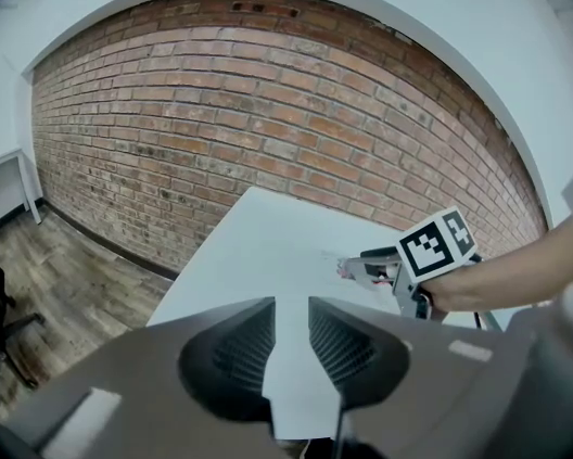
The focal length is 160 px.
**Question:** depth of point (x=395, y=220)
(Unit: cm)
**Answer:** 59.9 centimeters

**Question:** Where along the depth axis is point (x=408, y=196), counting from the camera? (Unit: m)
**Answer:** 0.541 meters

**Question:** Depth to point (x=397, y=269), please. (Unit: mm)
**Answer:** 177 millimeters

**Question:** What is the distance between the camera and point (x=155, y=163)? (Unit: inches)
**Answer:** 21.0 inches

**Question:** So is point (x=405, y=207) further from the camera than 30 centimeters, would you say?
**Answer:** yes

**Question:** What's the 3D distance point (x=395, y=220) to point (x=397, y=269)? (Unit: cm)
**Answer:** 53.2 centimeters

